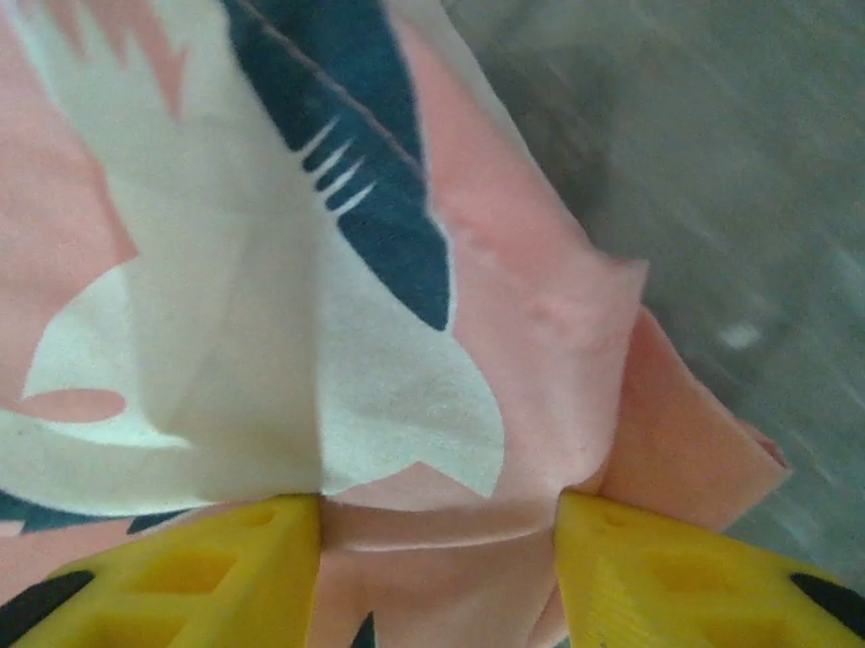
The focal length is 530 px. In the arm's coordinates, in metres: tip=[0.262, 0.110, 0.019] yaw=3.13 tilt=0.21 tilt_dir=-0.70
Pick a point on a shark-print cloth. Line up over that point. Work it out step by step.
Shark-print cloth: pixel (295, 266)
Where the gripper would land: (440, 518)
Offset right in the picture ≈ -0.021 m
Offset up in the picture ≈ 0.046 m
Picture right, in the arm's axes = (cos(yaw), sin(yaw)) = (cos(3.13), sin(3.13)) = (-1.000, 0.012)
Picture up, in the arm's axes = (-sin(yaw), cos(yaw)) = (-0.012, -1.000)
Move = offset right × picture right + offset up × picture up = -0.021 × (-1.000, 0.012) + 0.046 × (-0.012, -1.000) = (0.020, -0.046) m
New position = tip + move = (0.262, 0.110) + (0.020, -0.046) = (0.282, 0.064) m
Distance to move = √(0.020² + (-0.046)²) = 0.050 m
Already lined up (within 0.02 m)? 0.050 ≥ 0.02, so no
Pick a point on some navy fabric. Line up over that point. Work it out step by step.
Navy fabric: pixel (322, 64)
Where the gripper would land: (440, 518)
Offset right in the picture ≈ -0.015 m
Offset up in the picture ≈ 0.073 m
Picture right, in the arm's axes = (cos(yaw), sin(yaw)) = (cos(3.13), sin(3.13)) = (-1.000, 0.012)
Picture up, in the arm's axes = (-sin(yaw), cos(yaw)) = (-0.012, -1.000)
Move = offset right × picture right + offset up × picture up = -0.015 × (-1.000, 0.012) + 0.073 × (-0.012, -1.000) = (0.014, -0.073) m
New position = tip + move = (0.262, 0.110) + (0.014, -0.073) = (0.276, 0.037) m
Distance to move = √(0.014² + (-0.073)²) = 0.074 m
Already lined up (within 0.02 m)? 0.074 ≥ 0.02, so no
